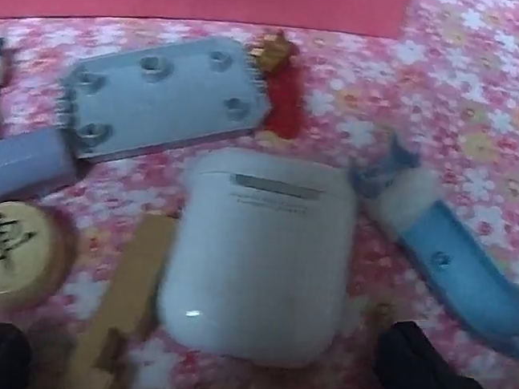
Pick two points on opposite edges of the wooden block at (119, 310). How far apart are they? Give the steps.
True size ≈ 1.5 cm
Edges: (99, 300), (152, 327)
Size in the image = sqrt((152 - 99)^2 + (327 - 300)^2) = 59 px
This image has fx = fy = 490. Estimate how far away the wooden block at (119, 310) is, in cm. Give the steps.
Depth = focal length * true size / size in the image = 490 * 1.5 / 59 = 12.5 cm
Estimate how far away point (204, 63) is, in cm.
16.6
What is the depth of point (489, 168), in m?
0.143
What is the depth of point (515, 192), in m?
0.138
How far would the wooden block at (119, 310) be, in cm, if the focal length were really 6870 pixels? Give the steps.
Depth = focal length * true size / size in the image = 6870 * 1.5 / 59 = 174.7 cm
